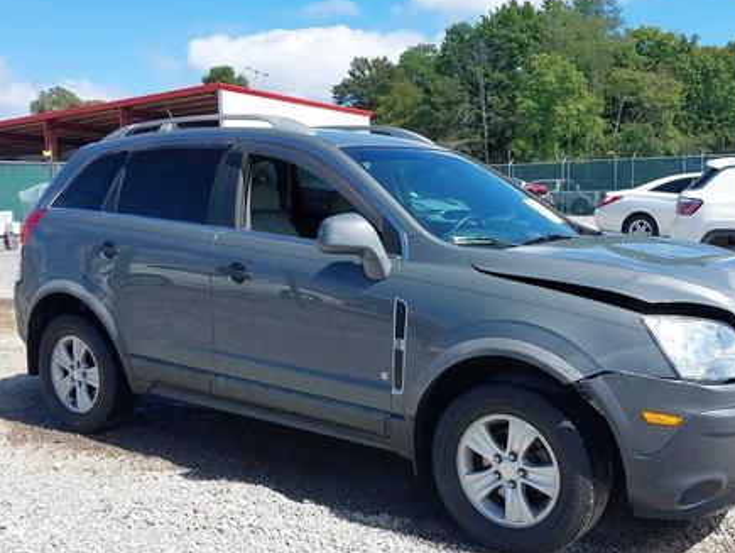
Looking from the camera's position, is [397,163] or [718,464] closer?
[718,464]

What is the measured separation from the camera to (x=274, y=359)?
436 centimetres

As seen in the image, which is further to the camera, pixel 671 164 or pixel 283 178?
pixel 671 164

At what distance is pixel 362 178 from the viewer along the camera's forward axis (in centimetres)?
423

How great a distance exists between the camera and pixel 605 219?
15593 millimetres

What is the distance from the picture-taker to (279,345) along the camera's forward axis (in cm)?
433

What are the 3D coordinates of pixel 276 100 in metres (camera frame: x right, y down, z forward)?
(-3.09, -5.96, 29.28)

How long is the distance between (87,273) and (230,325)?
1261 mm

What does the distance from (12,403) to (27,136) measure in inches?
1810

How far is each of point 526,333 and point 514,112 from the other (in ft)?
256

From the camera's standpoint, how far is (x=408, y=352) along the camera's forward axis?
3824mm

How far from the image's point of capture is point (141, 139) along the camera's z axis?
539cm

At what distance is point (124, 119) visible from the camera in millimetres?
36300

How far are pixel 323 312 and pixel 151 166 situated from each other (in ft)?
5.82

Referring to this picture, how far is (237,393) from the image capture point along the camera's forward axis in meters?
4.57

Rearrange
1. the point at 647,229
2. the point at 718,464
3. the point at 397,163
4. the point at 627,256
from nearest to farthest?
1. the point at 718,464
2. the point at 627,256
3. the point at 397,163
4. the point at 647,229

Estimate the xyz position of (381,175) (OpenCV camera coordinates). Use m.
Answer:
(0.07, -0.52, 4.35)

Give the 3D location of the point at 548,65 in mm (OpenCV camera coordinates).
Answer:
(14706, -17114, 69063)

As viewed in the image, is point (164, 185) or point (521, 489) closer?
point (521, 489)

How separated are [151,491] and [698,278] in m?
2.90

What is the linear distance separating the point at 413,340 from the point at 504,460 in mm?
676

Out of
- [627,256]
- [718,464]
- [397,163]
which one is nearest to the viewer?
[718,464]

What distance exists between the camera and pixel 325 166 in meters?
4.39
